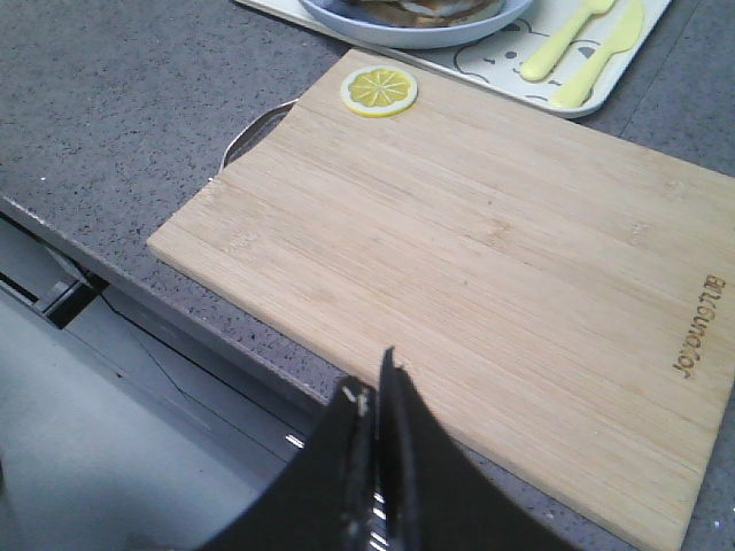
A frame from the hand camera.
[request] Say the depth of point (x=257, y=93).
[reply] 0.460 metres.
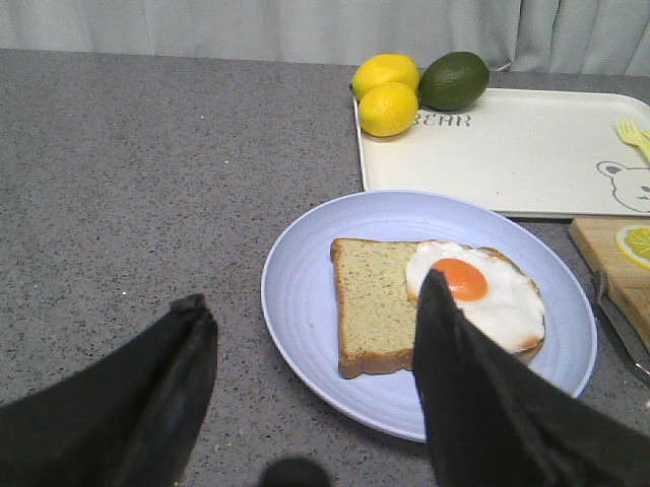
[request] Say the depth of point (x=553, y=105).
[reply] 0.645 metres.
